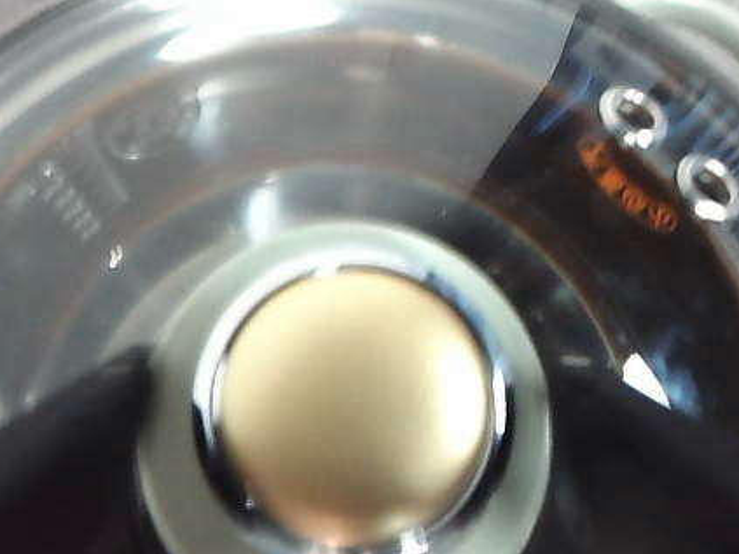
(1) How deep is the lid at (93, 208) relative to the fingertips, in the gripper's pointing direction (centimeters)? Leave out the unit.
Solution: 6.2
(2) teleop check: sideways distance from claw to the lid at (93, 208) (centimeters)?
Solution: 6.1 to the left
